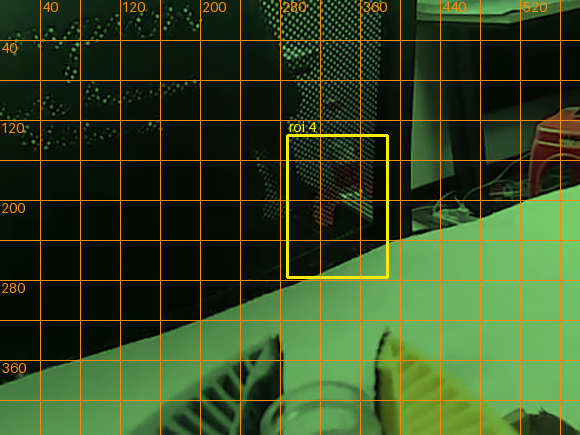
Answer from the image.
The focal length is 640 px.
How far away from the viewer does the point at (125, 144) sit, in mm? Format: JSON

{"value_mm": 425}

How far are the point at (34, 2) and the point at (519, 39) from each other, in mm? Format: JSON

{"value_mm": 1910}

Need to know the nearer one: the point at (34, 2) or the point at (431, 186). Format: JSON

{"value": "point at (34, 2)"}

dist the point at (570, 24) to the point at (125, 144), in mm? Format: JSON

{"value_mm": 1950}

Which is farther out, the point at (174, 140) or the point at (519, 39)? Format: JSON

{"value": "point at (519, 39)"}

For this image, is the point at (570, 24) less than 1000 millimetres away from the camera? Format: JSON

{"value": false}

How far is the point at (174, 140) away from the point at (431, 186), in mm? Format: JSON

{"value_mm": 1965}

